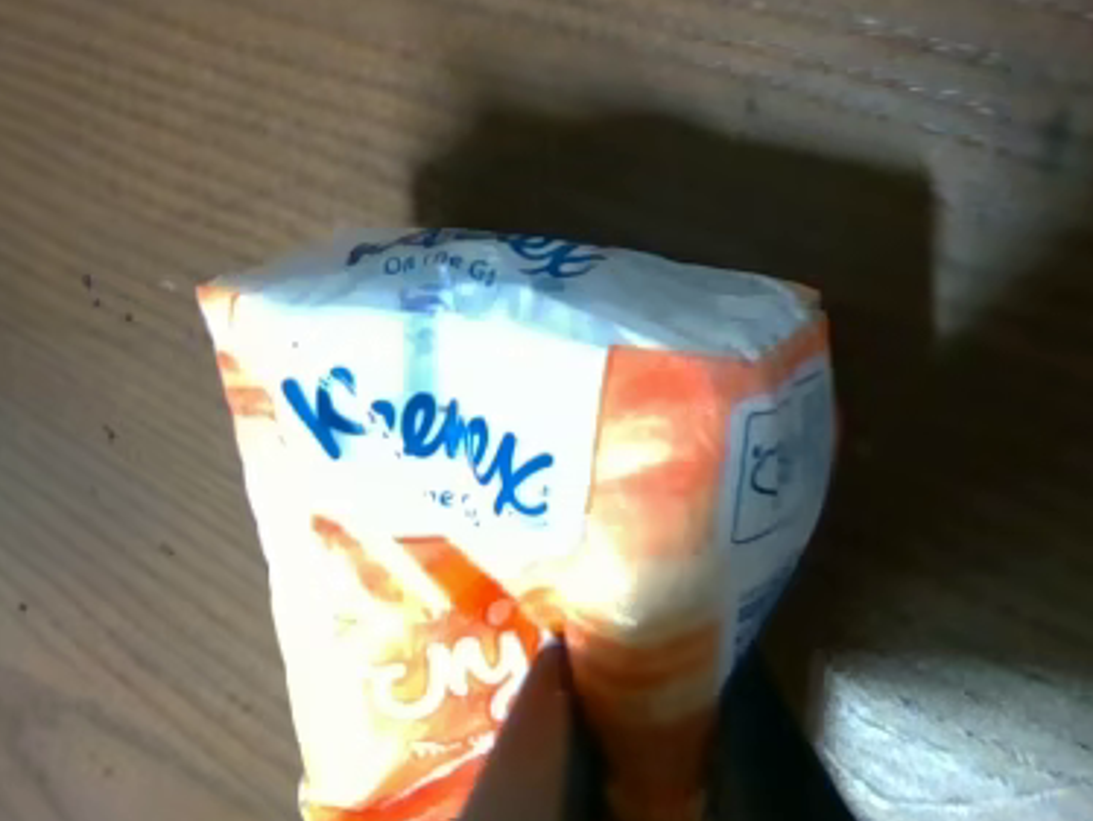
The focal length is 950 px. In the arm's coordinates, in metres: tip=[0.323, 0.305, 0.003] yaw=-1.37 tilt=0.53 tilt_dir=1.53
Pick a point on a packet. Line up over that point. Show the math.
Packet: pixel (530, 407)
Where the gripper would land: (692, 649)
Error right in the image ≈ 0.001 m
Error up in the image ≈ 0.038 m
Image right, in the arm's axes = (cos(yaw), sin(yaw)) = (cos(-1.37), sin(-1.37)) = (0.199, -0.980)
Image up, in the arm's axes = (-sin(yaw), cos(yaw)) = (0.980, 0.199)
Move = error right × image right + error up × image up = 0.001 × (0.199, -0.980) + 0.038 × (0.980, 0.199) = (0.037, 0.007) m
Target = tip + move = (0.323, 0.305) + (0.037, 0.007) = (0.360, 0.312) m
Distance to move = √(0.037² + 0.007²) = 0.038 m
Lined up before moving (within 0.02 m)? 0.038 ≥ 0.02, so no
